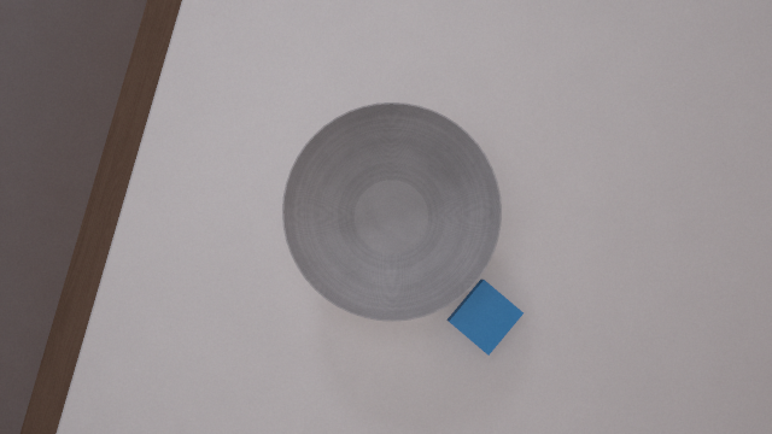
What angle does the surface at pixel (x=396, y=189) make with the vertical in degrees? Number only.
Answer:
90
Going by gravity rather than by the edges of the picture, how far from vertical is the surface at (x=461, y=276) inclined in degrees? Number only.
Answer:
32
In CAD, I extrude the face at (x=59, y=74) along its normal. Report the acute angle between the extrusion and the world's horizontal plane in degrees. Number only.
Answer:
0
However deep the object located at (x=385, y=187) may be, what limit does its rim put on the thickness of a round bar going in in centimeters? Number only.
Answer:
14
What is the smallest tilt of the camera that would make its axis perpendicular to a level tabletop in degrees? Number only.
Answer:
4
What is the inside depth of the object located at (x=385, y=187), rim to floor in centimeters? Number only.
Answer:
6
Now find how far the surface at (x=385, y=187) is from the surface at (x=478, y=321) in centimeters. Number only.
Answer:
12
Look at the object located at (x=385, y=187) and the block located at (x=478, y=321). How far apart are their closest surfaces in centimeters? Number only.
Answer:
3
